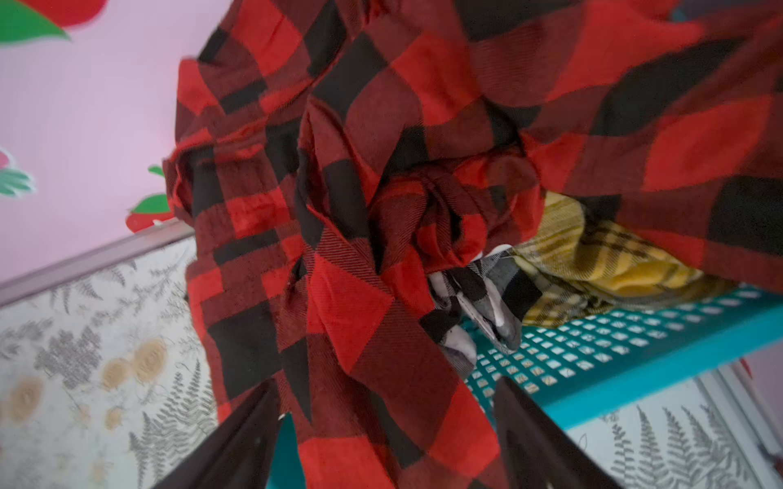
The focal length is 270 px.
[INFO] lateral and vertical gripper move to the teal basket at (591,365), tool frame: Right: 11 cm and down: 4 cm.
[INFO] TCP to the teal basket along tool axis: 4 cm.
